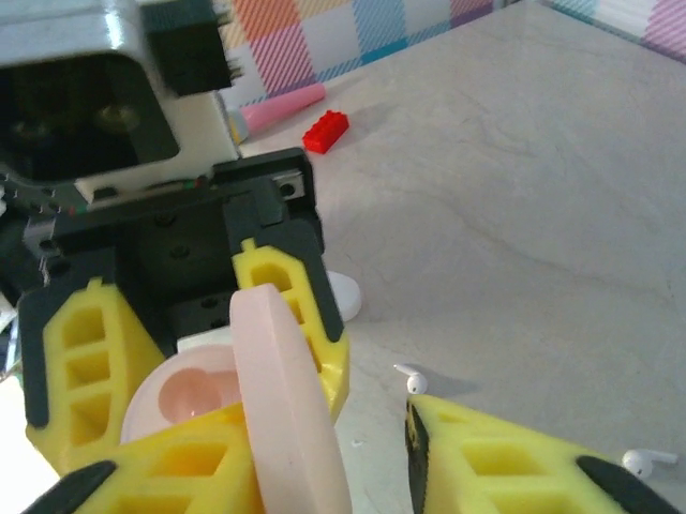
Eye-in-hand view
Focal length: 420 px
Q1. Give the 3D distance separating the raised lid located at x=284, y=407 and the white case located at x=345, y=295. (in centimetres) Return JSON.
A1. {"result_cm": 30.6}

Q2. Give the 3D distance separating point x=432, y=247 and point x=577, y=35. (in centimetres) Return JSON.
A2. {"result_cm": 43.2}

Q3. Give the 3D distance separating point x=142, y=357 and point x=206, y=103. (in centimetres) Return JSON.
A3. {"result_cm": 8.3}

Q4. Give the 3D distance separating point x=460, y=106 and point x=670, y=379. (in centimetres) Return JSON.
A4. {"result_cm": 38.6}

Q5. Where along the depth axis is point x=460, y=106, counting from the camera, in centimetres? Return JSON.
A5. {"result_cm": 54.7}

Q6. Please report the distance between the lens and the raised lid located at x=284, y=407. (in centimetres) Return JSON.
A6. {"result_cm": 6.7}

